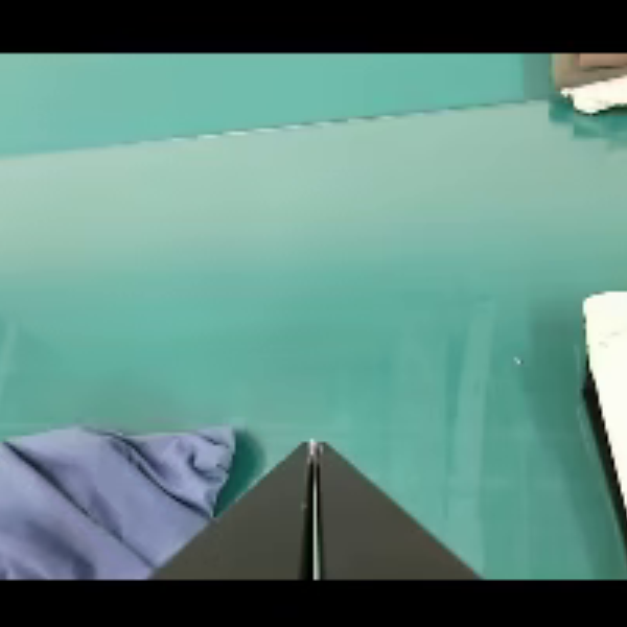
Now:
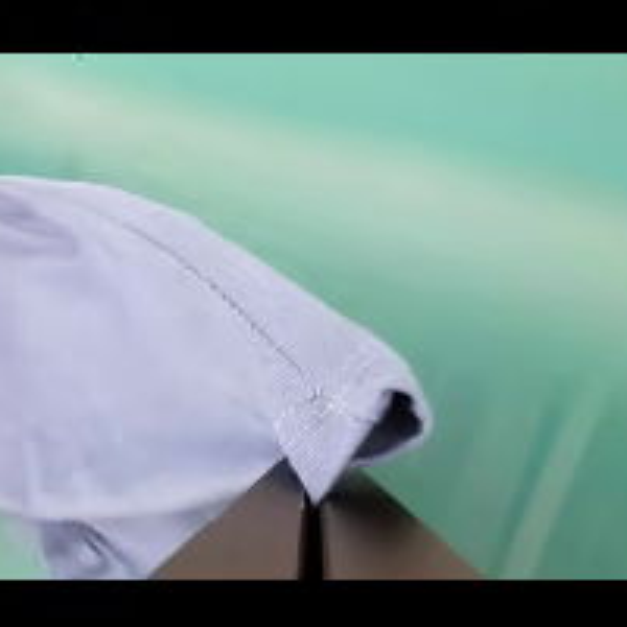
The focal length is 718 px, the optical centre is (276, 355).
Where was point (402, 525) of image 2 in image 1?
on the gripper
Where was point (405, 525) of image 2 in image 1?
on the gripper
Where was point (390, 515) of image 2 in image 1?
on the gripper
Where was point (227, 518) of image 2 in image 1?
on the gripper
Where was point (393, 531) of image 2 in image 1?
on the gripper
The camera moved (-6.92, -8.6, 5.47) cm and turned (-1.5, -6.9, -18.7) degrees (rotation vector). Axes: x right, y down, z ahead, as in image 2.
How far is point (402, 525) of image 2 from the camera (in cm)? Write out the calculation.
Same point in image 1: it moves with the camera, so can't triangulate
Depth ~ 12.1 cm
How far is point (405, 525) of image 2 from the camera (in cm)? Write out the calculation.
Same point in image 1: it moves with the camera, so can't triangulate
Depth ~ 12.1 cm
